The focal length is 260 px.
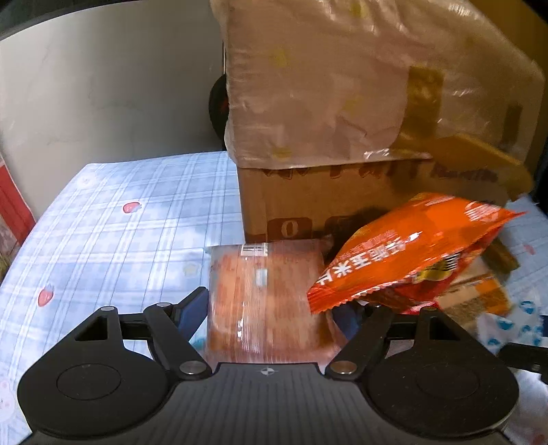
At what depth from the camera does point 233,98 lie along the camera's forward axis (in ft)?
0.435

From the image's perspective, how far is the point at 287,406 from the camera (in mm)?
47

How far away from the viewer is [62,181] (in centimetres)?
76.3

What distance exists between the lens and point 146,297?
0.204 m

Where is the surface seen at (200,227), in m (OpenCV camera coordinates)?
(-0.072, -0.004, 0.271)

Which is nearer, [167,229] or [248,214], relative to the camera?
[248,214]

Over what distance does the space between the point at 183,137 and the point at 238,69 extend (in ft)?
4.242

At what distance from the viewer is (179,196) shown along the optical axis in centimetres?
31.8

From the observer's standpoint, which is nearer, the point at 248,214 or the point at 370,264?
the point at 370,264

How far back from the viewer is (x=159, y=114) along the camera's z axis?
1080mm

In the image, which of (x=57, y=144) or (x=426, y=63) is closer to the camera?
(x=426, y=63)

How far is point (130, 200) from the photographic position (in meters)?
0.317

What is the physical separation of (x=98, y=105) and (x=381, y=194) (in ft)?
3.598

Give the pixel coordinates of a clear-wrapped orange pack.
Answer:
(264, 294)

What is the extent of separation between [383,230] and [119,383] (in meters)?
0.147

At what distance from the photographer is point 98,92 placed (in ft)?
2.487

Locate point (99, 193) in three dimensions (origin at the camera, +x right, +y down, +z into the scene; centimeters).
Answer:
(-26.3, -5.9, 33.8)

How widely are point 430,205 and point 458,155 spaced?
0.062 m
